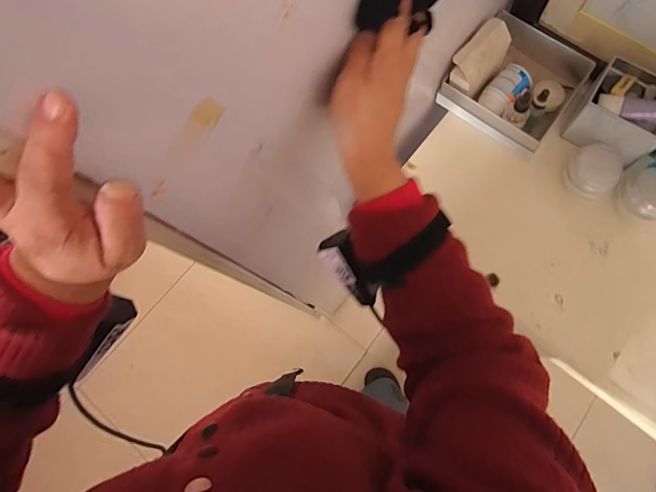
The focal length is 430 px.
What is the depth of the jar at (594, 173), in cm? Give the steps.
Edge pixels: (565, 170), (623, 170)
Physical size ≈ 8.0 cm
Size in pixels = 623 - 565 = 58 px
Distance = focal length · physical size / size in pixels = 430 · 8.0 / 58 = 59.3 cm
